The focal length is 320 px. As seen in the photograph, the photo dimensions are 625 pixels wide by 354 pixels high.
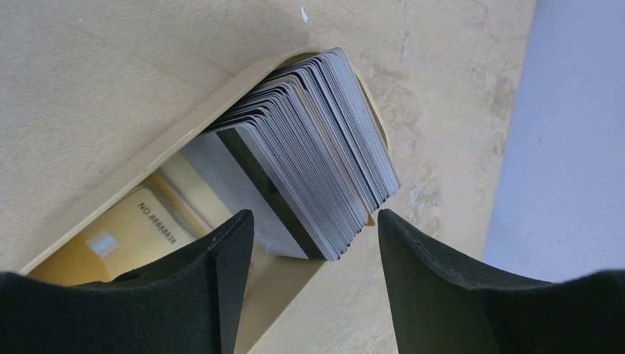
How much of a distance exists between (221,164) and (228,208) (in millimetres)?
40

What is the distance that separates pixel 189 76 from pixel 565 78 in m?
0.387

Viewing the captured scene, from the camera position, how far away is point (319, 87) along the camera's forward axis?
0.138 m

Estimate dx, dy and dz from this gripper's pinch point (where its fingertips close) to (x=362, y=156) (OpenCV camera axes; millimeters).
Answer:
(24, -28, 10)

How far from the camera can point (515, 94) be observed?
0.356 metres

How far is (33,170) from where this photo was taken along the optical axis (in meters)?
0.128

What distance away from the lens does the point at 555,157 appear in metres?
0.347

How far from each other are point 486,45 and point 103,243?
0.340 m

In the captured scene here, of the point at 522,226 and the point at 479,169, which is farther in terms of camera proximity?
the point at 522,226

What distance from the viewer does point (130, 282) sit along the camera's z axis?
0.219ft

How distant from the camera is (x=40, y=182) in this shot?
0.427ft

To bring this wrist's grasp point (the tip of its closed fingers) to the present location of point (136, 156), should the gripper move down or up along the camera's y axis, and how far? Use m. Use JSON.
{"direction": "up", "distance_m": 0.028}

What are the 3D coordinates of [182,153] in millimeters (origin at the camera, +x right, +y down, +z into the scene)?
(-68, -14, 159)

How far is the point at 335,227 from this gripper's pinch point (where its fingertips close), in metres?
0.014

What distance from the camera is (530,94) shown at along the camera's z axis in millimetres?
370

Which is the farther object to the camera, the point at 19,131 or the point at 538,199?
the point at 538,199

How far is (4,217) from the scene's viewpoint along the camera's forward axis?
0.126m

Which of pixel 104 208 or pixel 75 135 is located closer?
pixel 104 208

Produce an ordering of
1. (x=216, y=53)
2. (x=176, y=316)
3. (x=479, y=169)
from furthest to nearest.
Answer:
(x=479, y=169), (x=216, y=53), (x=176, y=316)

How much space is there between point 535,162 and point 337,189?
1.043 feet

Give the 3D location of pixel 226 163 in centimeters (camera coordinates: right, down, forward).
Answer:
(-4.2, -0.9, 14.6)

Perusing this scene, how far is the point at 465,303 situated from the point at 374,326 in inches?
9.92

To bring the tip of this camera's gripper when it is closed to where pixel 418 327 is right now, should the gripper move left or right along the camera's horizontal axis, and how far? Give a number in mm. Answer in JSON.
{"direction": "right", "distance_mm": 30}

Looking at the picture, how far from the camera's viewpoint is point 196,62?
156mm

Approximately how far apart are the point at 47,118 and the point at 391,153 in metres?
0.209

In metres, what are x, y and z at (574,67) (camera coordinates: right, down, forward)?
(0.274, -0.123, 0.338)

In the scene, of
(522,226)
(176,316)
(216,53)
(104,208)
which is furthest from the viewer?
(522,226)
